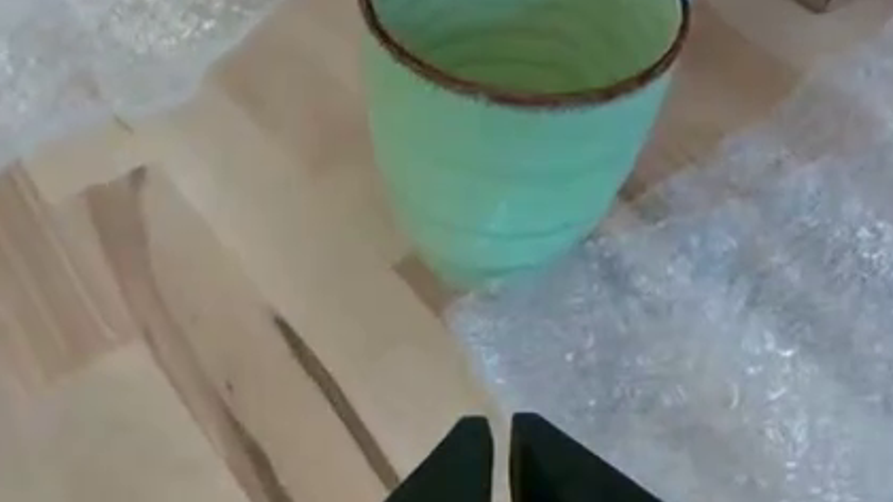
the green mug at (524, 103) left/right from fingers: Right 7 millimeters
remaining stroke from the gripper tips to the green mug at (524, 103): 64 millimeters
Aim at the green mug at (524, 103) image vertical direction: Up
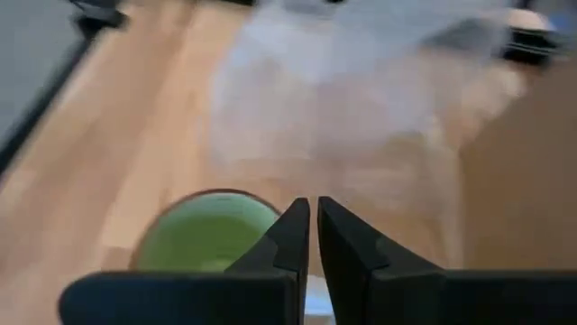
the green mug at (203, 236) left/right from fingers: Left 60 millimeters
remaining stroke from the gripper tips to the green mug at (203, 236): 49 millimeters
Aim at the green mug at (203, 236) image vertical direction: Down
